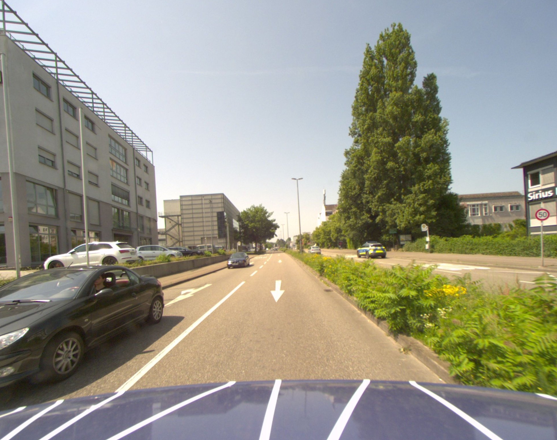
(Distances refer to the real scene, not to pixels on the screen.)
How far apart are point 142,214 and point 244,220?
36.6 m

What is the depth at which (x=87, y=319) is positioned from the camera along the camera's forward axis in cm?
348

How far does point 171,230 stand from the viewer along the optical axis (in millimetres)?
69002

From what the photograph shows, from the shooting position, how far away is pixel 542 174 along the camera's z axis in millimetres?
29632

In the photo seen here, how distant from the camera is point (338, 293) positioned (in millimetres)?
8059

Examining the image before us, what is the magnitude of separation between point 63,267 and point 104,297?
12.7 metres

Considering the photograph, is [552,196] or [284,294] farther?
[552,196]

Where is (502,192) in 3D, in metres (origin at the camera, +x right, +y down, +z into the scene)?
(50.12, -5.82, 59.48)

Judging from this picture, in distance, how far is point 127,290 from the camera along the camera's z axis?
16.2 feet

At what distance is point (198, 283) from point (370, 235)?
1290 inches

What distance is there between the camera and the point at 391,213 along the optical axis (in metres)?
34.8

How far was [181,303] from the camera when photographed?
326 inches

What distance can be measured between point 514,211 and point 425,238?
4484 centimetres

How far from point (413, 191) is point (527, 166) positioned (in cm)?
1200

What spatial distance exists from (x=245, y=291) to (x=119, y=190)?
100 feet

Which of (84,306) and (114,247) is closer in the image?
(84,306)

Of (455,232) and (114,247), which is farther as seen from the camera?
(455,232)

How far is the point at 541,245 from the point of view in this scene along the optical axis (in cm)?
1642

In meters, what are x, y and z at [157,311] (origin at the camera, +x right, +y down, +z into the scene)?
(-2.68, 2.04, 5.58)

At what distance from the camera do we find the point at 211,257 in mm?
29632

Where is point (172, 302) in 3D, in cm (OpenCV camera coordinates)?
(-358, 279, 853)

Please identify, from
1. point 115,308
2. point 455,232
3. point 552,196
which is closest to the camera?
point 115,308

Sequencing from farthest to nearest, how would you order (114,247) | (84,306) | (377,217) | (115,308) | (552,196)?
(377,217)
(552,196)
(114,247)
(115,308)
(84,306)
